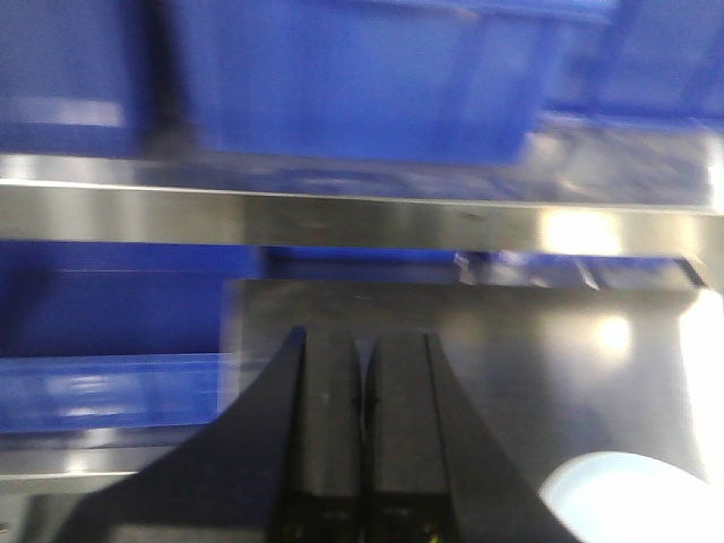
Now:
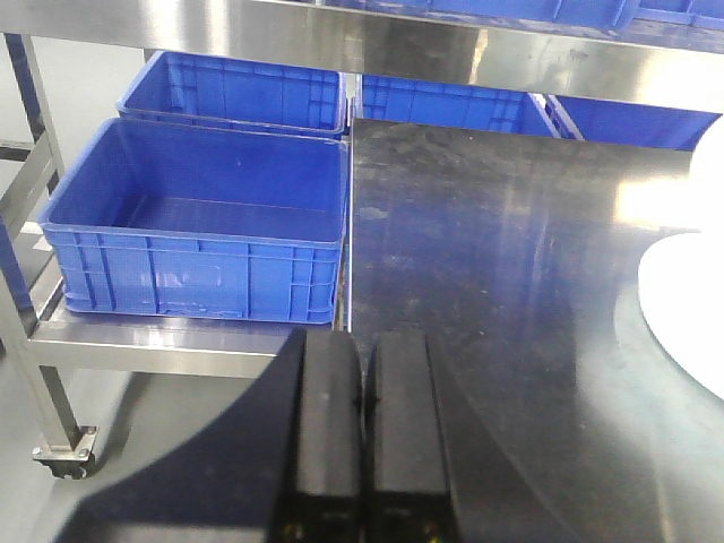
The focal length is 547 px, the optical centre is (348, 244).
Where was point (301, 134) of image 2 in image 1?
hidden
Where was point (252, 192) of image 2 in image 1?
[158, 259]
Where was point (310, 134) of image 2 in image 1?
hidden
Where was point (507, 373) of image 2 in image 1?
out of view
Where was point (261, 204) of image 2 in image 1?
[169, 269]
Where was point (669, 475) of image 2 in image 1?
out of view
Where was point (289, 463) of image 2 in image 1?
on the gripper
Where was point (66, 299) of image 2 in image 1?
out of view
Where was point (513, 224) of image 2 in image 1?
hidden
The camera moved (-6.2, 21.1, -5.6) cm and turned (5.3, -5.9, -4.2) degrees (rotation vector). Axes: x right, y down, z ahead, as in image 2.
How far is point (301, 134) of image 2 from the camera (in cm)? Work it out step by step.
In image 1: hidden, so can't triangulate
Estimated depth ≈ 106.2 cm
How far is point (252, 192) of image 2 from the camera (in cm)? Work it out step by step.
In image 1: (158, 259)
Lens distortion: small
Corrected for the turn = (158, 259) rotated by (-5.3, 5.9, 4.2) degrees = (216, 297)
Disparity in y = 297 - 192 = 105 px
Pixels from centre = 297 - 244 = 53 px
Depth = (focal length · move down - pixels from centre · move ahead) / disparity = (547 · 21.1 - 53 · (-5.6)) / 105 = (11541.7 - (-296.8)) / 105 = 11838.5 / 105 = 112.7 cm
